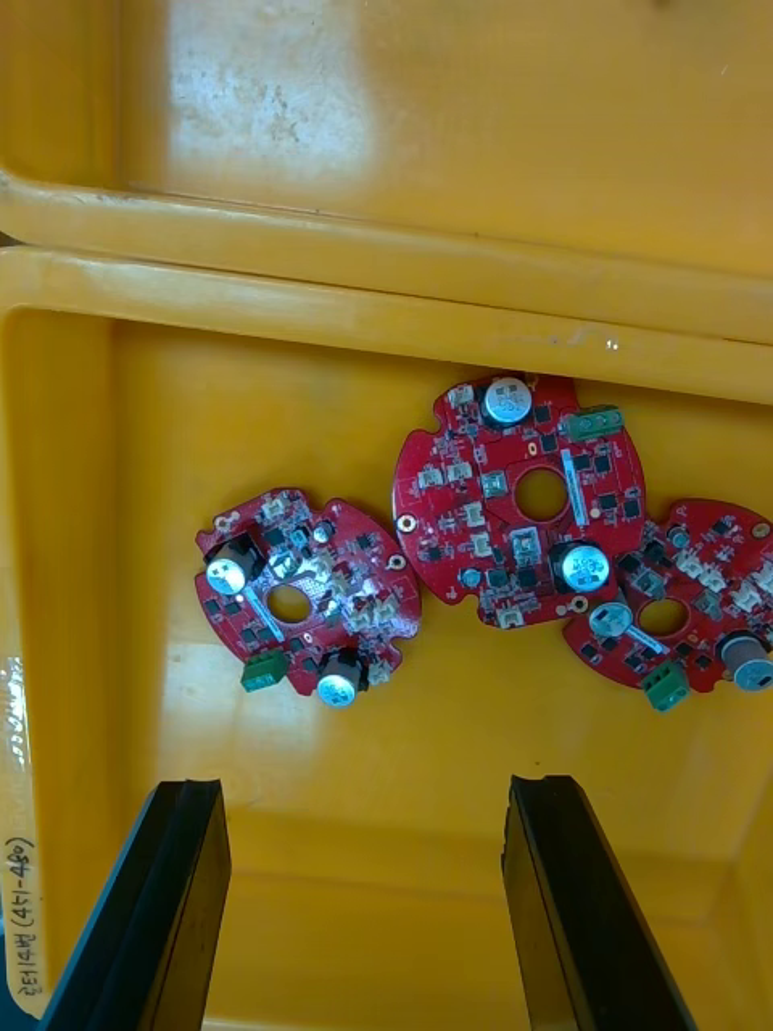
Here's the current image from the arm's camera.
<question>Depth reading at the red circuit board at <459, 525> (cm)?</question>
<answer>The camera is 23.1 cm from the red circuit board at <459, 525>.</answer>
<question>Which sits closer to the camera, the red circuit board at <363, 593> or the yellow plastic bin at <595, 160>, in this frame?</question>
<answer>Closer: the yellow plastic bin</answer>
